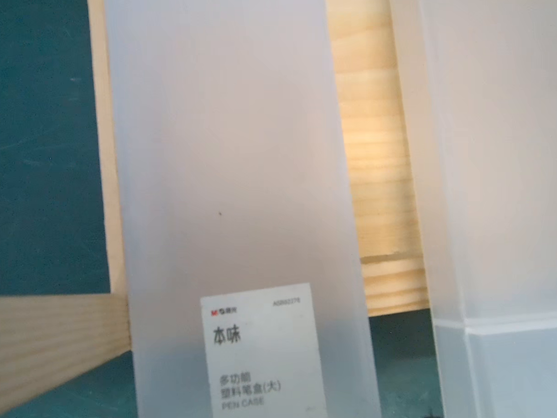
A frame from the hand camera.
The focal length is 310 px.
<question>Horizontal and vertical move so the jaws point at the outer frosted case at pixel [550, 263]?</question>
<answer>To point right at the outer frosted case at pixel [550, 263], I need to shift 93mm to the right and 35mm up.</answer>
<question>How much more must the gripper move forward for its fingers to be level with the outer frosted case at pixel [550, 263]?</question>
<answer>Ignoring sideways offset, the outer frosted case at pixel [550, 263] is ahead of the fingertips along the gripper's axis by 26mm.</answer>
